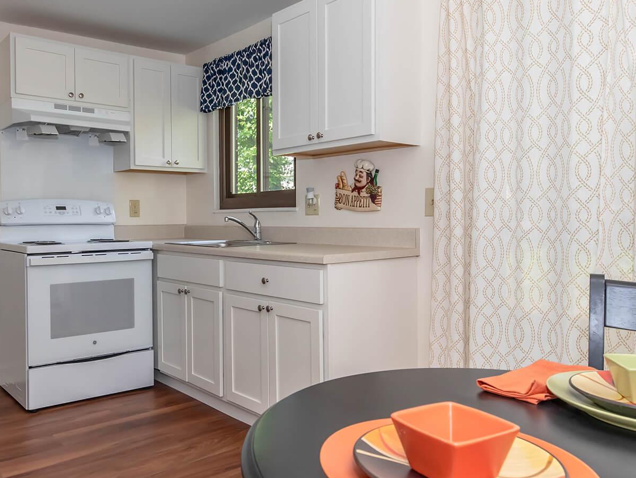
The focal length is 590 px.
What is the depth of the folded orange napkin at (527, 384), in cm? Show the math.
Edge pixels: (477, 383), (590, 369)
True span ≈ 19.5 cm
Span in pixels = √((590 − 477)² + (383 − 369)²) = 114 px
Depth = focal length × true span ÷ span in pixels = 590 × 19.5 ÷ 114 = 100.9 cm
